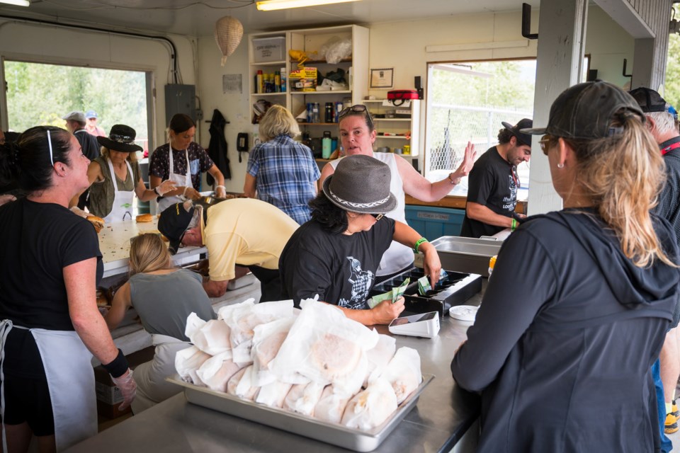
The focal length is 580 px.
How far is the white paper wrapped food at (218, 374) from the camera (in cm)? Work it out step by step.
Edge pixels: (231, 352), (203, 384)
Real size: about 10.6 cm
Size in the image = sqrt((231 - 203)^2 + (384 - 352)^2) = 43 px
Depth = focal length * real size / size in the image = 580 * 10.6 / 43 = 143.0 cm
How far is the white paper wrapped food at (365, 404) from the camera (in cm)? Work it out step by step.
Edge pixels: (342, 425), (392, 386)
Real size: about 14.2 cm
Size in the image = sqrt((392 - 342)^2 + (425 - 386)^2) = 63 px
Depth = focal length * real size / size in the image = 580 * 14.2 / 63 = 130.7 cm
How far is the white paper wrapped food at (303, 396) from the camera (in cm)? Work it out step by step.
Edge pixels: (312, 381), (299, 413)
Real size: about 8.1 cm
Size in the image = sqrt((312 - 299)^2 + (413 - 381)^2) = 35 px
Depth = focal length * real size / size in the image = 580 * 8.1 / 35 = 134.2 cm
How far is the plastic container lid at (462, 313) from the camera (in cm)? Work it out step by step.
Edge pixels: (448, 310), (476, 314)
Real size: about 10.5 cm
Size in the image = sqrt((476 - 448)^2 + (314 - 310)^2) = 28 px
Depth = focal length * real size / size in the image = 580 * 10.5 / 28 = 217.5 cm
